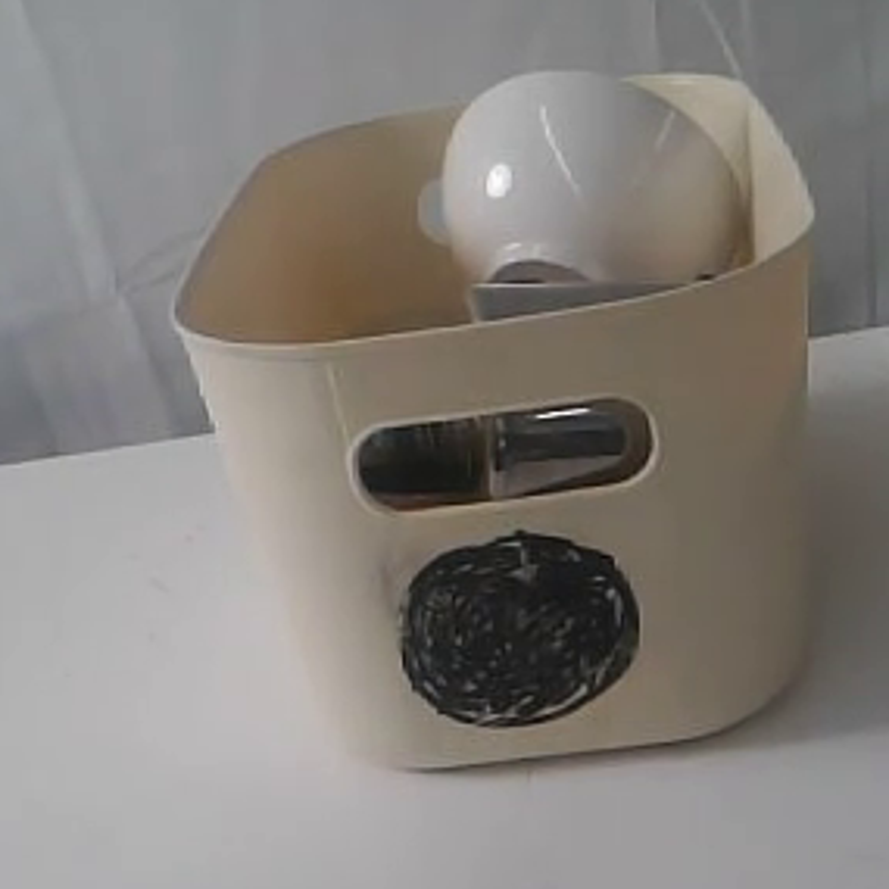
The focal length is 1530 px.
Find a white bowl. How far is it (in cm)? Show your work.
Location: (578, 179)
Edge pixels: (444, 177), (734, 177)
Size in pixels = 734 - 444 = 290 px
Actual size ≈ 10.1 cm
Distance from the camera = focal length × actual size / size in pixels = 1530 × 10.1 / 290 = 53.3 cm
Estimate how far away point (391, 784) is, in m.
0.463
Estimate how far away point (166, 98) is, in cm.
72.3
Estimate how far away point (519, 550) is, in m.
0.408
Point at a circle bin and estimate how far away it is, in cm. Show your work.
Location: (612, 616)
Edge pixels: (231, 475), (802, 387)
Size in pixels = √((802 - 231)² + (475 - 387)²) = 578 px
Actual size ≈ 15.4 cm
Distance from the camera = focal length × actual size / size in pixels = 1530 × 15.4 / 578 = 40.8 cm
